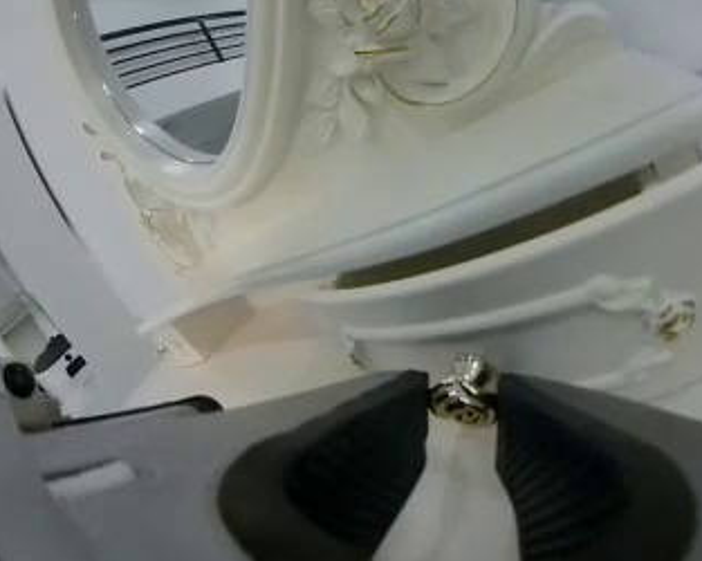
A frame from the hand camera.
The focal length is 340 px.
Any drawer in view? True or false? true
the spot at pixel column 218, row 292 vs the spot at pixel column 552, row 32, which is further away spot at pixel column 218, row 292
